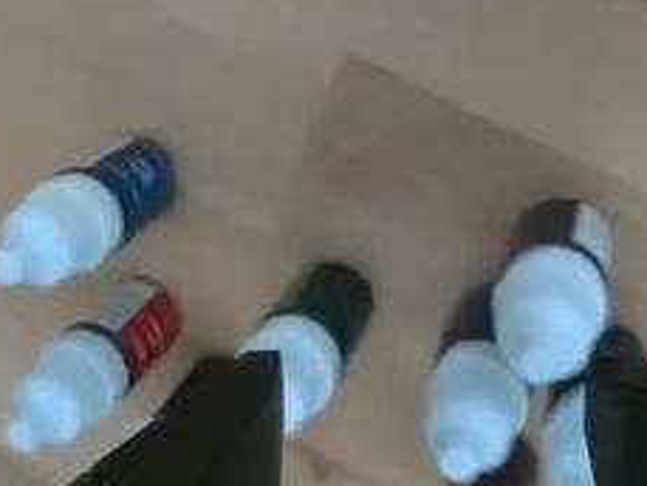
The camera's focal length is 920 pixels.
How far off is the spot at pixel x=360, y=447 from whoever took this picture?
20.7 cm

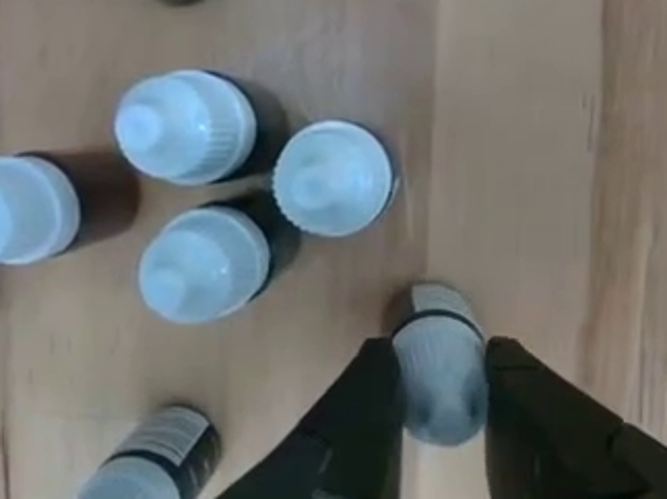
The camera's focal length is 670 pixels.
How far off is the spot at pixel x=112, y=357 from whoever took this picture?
14.9 cm

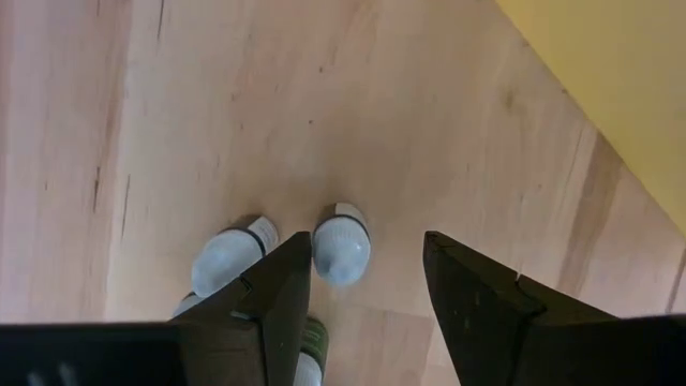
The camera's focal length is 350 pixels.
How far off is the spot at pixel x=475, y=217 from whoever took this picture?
13.3 cm

